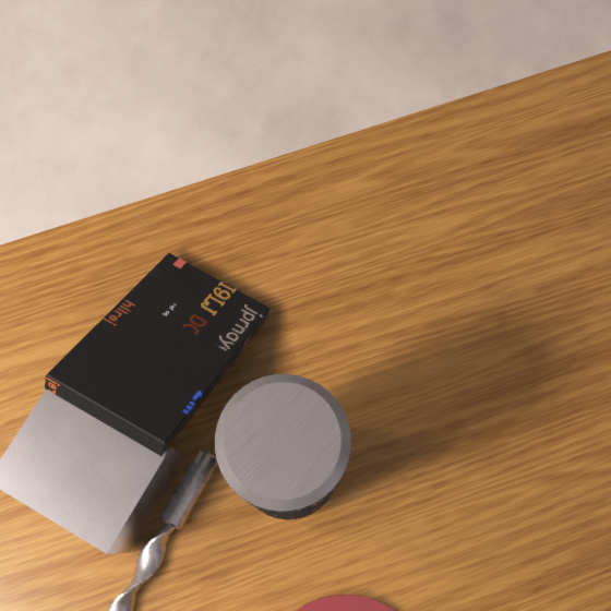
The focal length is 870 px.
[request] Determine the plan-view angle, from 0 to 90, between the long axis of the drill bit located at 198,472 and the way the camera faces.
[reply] 29 degrees
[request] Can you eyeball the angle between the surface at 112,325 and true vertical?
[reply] 57 degrees
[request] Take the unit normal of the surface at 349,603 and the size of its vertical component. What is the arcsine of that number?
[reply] 90 degrees
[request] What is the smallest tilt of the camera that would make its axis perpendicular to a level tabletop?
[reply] 15 degrees
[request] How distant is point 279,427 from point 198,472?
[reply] 13.0 cm
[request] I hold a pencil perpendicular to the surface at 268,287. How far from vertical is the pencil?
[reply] 0 degrees
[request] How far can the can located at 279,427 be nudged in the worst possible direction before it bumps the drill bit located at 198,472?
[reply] 1.0 cm
